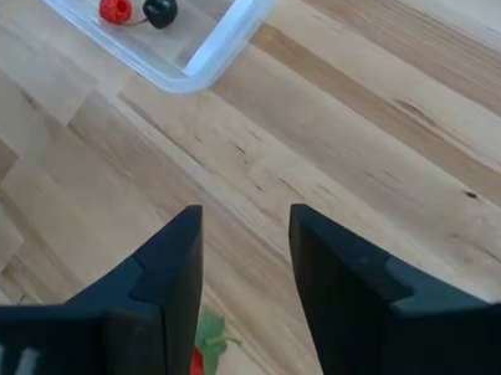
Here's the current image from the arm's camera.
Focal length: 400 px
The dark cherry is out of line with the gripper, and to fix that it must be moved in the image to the right.
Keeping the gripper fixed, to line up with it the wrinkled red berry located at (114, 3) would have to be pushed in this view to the right.
